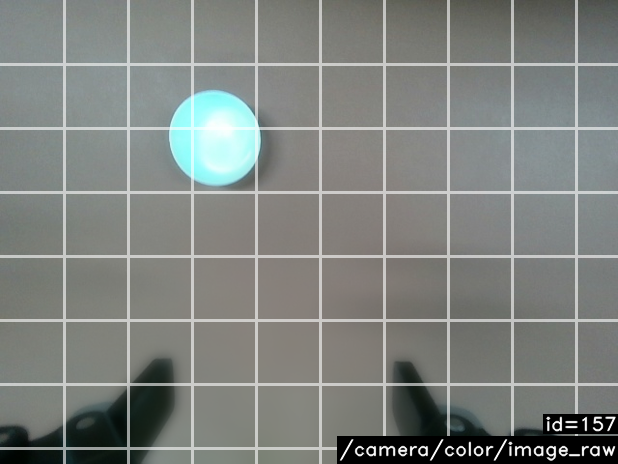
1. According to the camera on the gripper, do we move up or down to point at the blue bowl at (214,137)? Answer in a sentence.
Go up.
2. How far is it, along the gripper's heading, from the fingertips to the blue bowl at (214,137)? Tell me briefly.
About 38.1 centimetres.
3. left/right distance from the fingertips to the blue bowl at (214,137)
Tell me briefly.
From here, 12.1 centimetres to the left.
